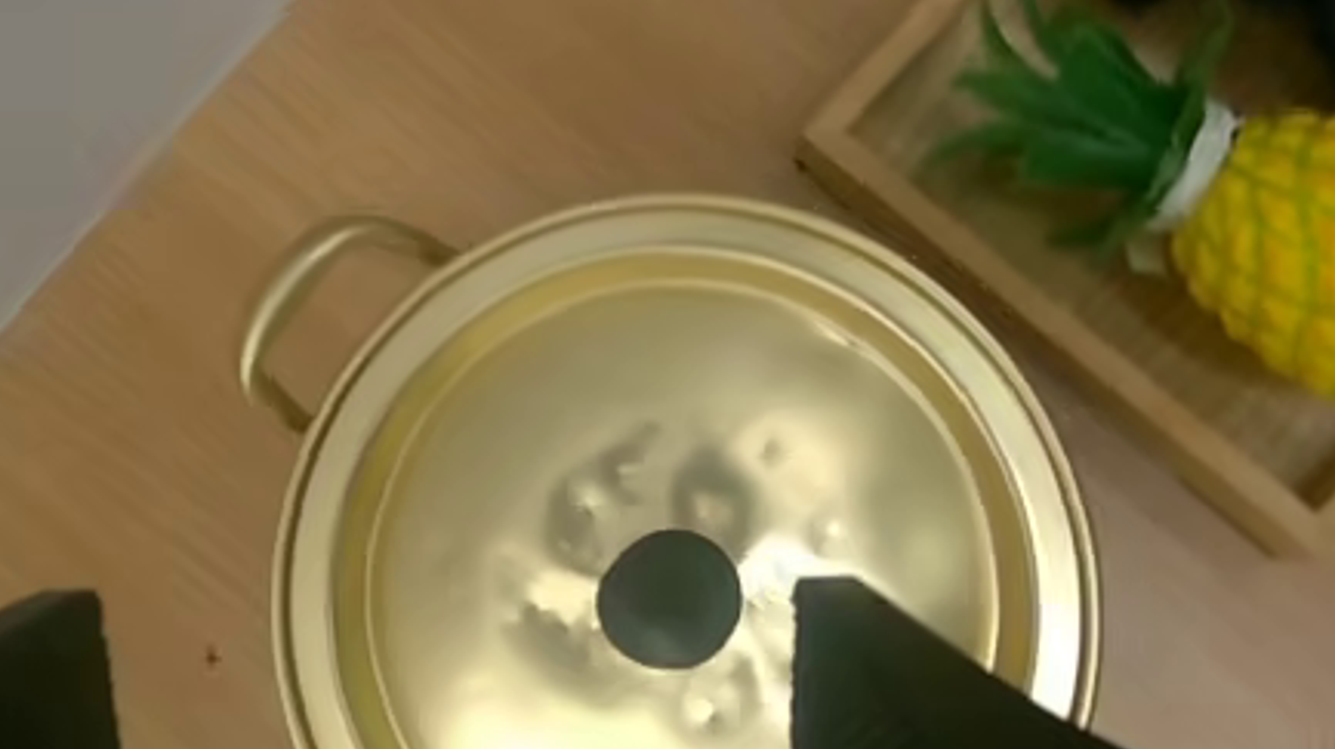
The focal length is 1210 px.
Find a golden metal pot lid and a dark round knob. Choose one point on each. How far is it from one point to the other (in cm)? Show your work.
Golden metal pot lid: pixel (652, 411), depth ≈ 25.5 cm
Dark round knob: pixel (667, 602), depth ≈ 22.6 cm
Gap across the image ≈ 3.4 cm
Depth gap = 25.5 - 22.6 = 2.9 cm
Distance = sqrt(gap across the image^2 + depth gap^2) = sqrt(3.4^2 + 2.9^2) = 4.5 cm
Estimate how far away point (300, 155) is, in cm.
35.1
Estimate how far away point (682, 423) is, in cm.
25.4
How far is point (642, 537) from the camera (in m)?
0.248
